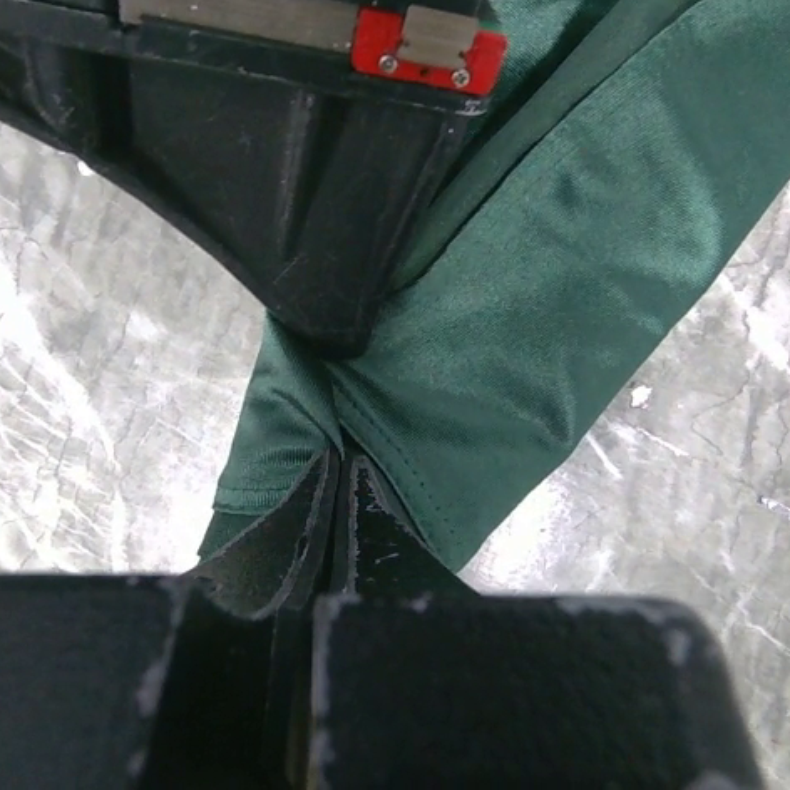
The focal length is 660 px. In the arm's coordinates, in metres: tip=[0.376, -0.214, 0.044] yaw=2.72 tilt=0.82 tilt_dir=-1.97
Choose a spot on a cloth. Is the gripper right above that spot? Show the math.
Cloth: pixel (658, 111)
Where the gripper would land: (353, 450)
Offset right in the picture ≈ 0.071 m
Offset up in the picture ≈ 0.083 m
Picture right, in the arm's axes = (cos(yaw), sin(yaw)) = (cos(2.72), sin(2.72)) = (-0.912, 0.409)
Picture up, in the arm's axes = (-sin(yaw), cos(yaw)) = (-0.409, -0.912)
Move = offset right × picture right + offset up × picture up = 0.071 × (-0.912, 0.409) + 0.083 × (-0.409, -0.912) = (-0.099, -0.047) m
Target = tip + move = (0.376, -0.214) + (-0.099, -0.047) = (0.277, -0.261) m
Length of the move = √((-0.099)² + (-0.047)²) = 0.110 m
Lined up (within 0.02 m)? 0.110 ≥ 0.02, so no
